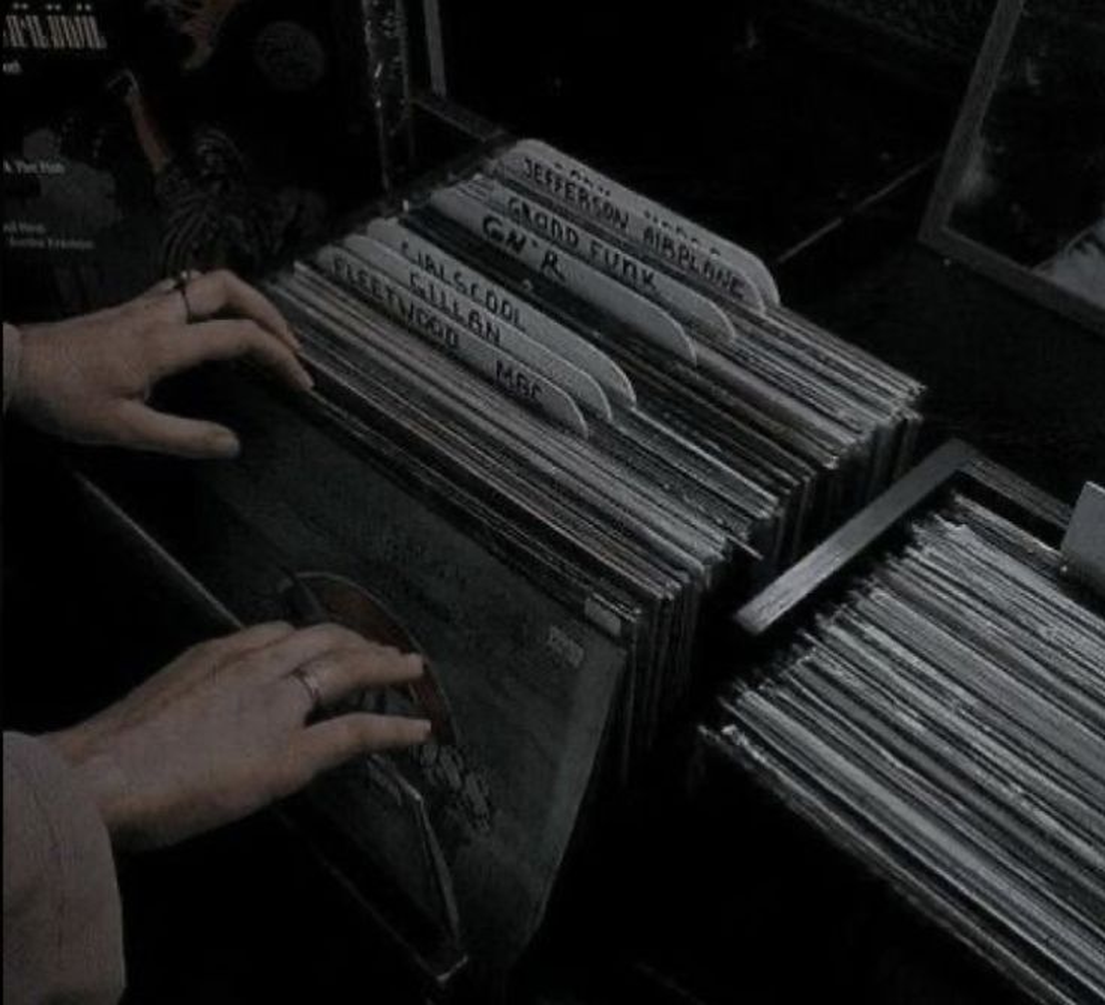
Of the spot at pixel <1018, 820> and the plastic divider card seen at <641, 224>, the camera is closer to the spot at pixel <1018, 820>.
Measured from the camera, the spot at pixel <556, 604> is 1026 millimetres away.
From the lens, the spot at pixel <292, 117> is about 1336 millimetres away.
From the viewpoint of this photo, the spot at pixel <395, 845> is 1206 millimetres away.
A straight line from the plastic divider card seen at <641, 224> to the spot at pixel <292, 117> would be 279 millimetres long.
